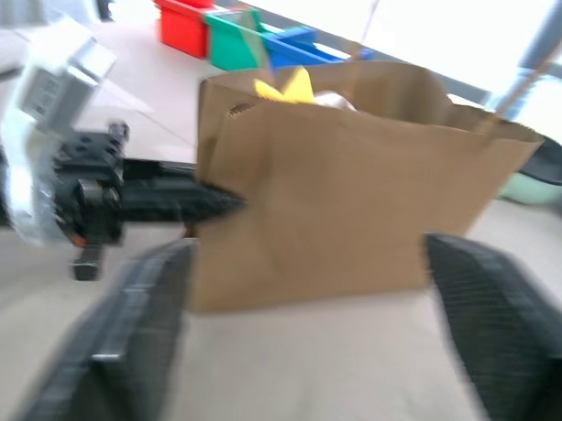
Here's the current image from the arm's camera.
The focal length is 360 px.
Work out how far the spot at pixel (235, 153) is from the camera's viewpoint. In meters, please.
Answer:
around 0.188 meters
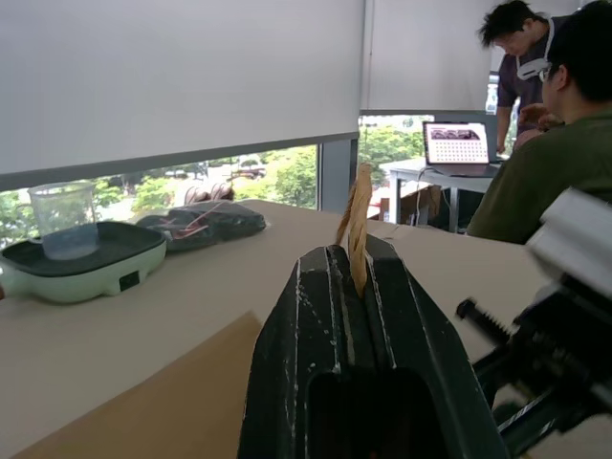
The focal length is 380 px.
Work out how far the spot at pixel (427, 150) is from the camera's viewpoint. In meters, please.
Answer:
around 1.459 meters
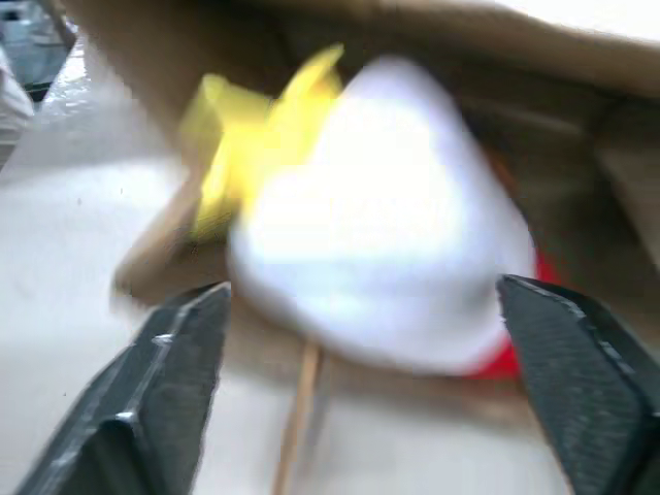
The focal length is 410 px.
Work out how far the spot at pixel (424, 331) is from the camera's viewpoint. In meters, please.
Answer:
around 0.101 meters
